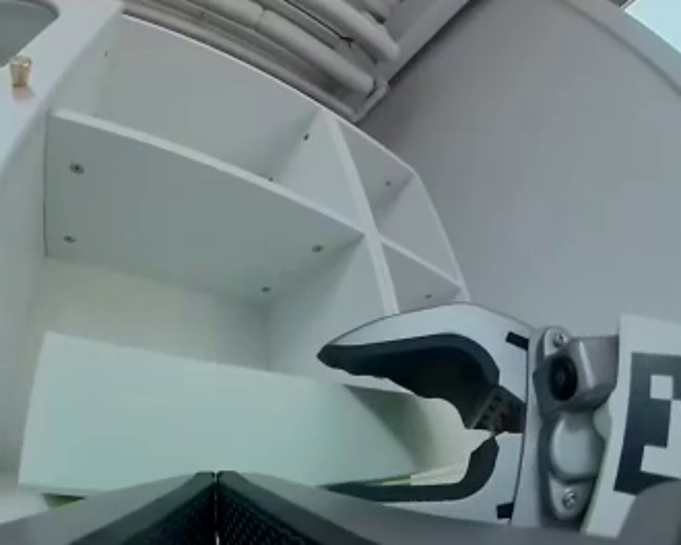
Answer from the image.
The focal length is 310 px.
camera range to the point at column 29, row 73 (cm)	16
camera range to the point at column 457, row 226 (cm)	113
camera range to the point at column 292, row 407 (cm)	14
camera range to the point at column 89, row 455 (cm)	8
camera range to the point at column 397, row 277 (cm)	56
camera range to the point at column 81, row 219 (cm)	29
